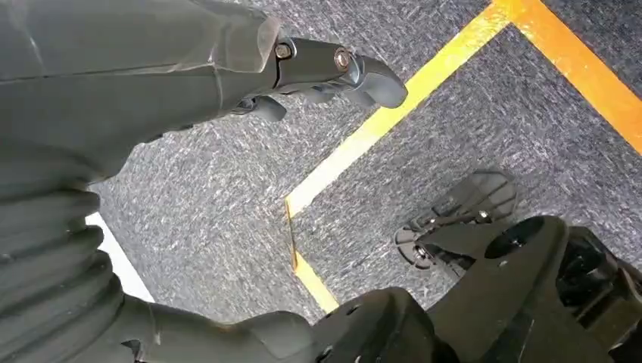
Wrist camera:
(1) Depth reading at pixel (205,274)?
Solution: 62.4 cm
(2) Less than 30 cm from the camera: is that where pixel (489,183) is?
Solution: No
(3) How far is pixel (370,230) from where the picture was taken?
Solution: 51.2 cm
